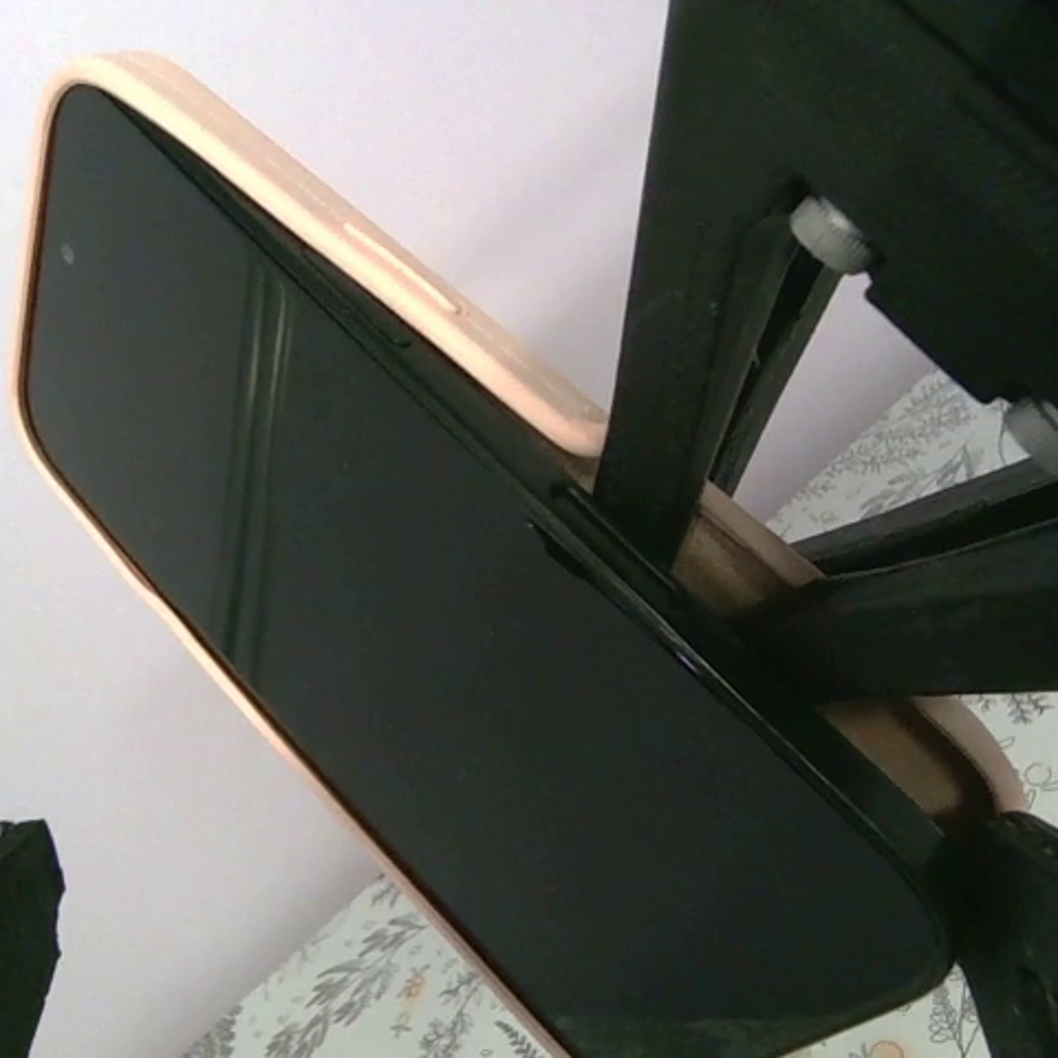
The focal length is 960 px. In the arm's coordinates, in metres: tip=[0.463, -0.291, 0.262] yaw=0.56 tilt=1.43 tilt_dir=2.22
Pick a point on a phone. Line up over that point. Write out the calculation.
Phone: pixel (309, 446)
Going straight down, the gripper lands at: (663, 1017)
Error right in the picture ≈ -0.006 m
Error up in the picture ≈ 0.043 m
Picture right, in the arm's axes = (cos(yaw), sin(yaw)) = (cos(0.56), sin(0.56)) = (0.847, 0.531)
Picture up, in the arm's axes = (-sin(yaw), cos(yaw)) = (-0.531, 0.847)
Move = error right × picture right + error up × picture up = -0.006 × (0.847, 0.531) + 0.043 × (-0.531, 0.847) = (-0.028, 0.033) m
Target = tip + move = (0.463, -0.291) + (-0.028, 0.033) = (0.435, -0.258) m
Length of the move = √((-0.028)² + 0.033²) = 0.043 m
Already lined up (within 0.02 m)? 0.043 ≥ 0.02, so no
